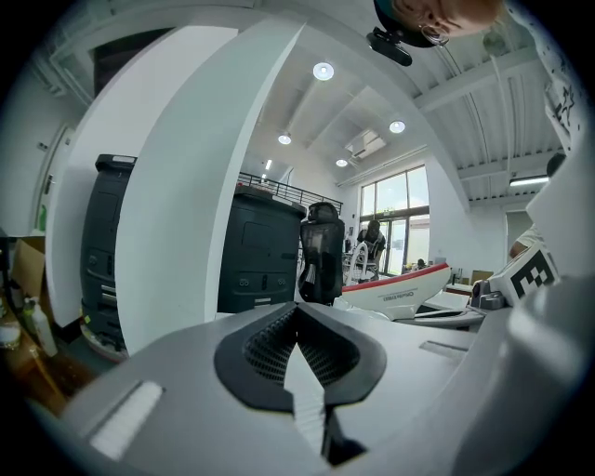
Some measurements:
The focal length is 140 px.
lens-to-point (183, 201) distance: 21cm
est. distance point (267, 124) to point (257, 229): 632cm
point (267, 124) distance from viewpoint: 490cm
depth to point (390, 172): 487cm
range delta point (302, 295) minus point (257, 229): 46cm
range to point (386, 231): 514cm
